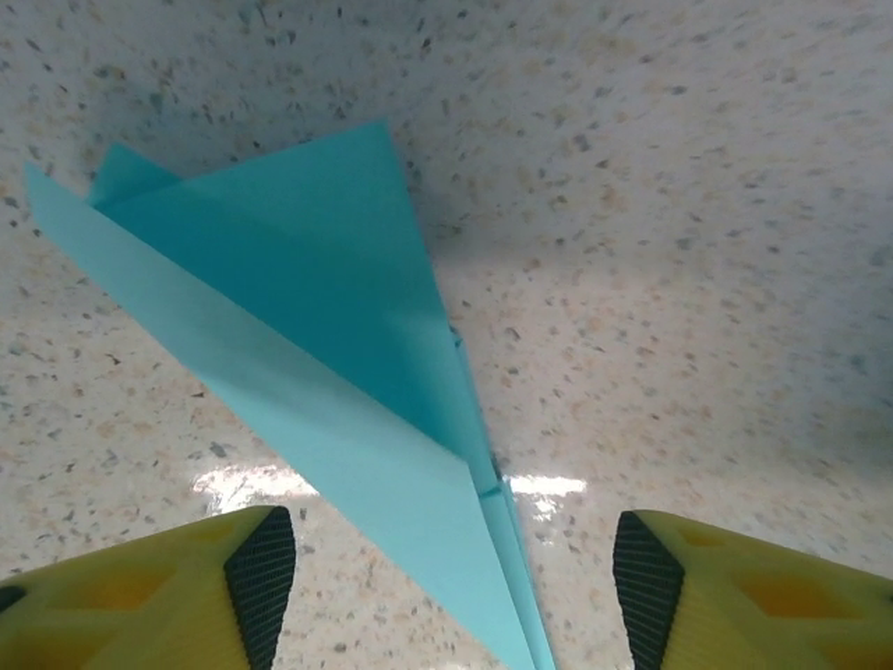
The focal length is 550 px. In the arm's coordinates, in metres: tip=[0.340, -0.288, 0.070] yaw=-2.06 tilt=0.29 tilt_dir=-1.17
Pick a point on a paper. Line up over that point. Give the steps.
Paper: at (276, 271)
Going straight down, the gripper lands at: (416, 410)
Error right in the image ≈ -0.034 m
Error up in the image ≈ 0.038 m
Image right, in the arm's axes = (cos(yaw), sin(yaw)) = (cos(-2.06), sin(-2.06)) = (-0.470, -0.883)
Image up, in the arm's axes = (-sin(yaw), cos(yaw)) = (0.883, -0.470)
Move = error right × image right + error up × image up = -0.034 × (-0.470, -0.883) + 0.038 × (0.883, -0.470) = (0.050, 0.012) m
Target = tip + move = (0.340, -0.288) + (0.050, 0.012) = (0.390, -0.276) m
Length of the move = √(0.050² + 0.012²) = 0.051 m
Already lined up (within 0.02 m)? 0.051 ≥ 0.02, so no
